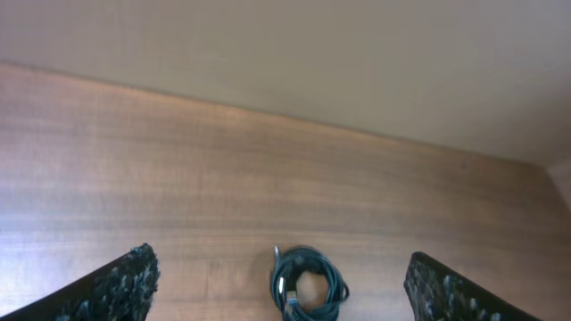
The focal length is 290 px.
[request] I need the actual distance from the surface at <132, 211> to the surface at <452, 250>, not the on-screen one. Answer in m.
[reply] About 0.581 m.
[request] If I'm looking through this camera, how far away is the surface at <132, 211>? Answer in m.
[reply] About 0.398 m.
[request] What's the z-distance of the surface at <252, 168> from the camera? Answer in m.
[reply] About 0.501 m.
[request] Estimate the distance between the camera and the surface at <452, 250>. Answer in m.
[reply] About 0.571 m.
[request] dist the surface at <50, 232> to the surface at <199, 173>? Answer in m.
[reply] About 0.199 m.
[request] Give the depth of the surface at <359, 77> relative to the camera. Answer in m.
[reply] About 0.506 m.
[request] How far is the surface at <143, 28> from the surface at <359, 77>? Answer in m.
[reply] About 0.347 m.
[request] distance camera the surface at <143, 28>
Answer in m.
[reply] About 0.404 m.
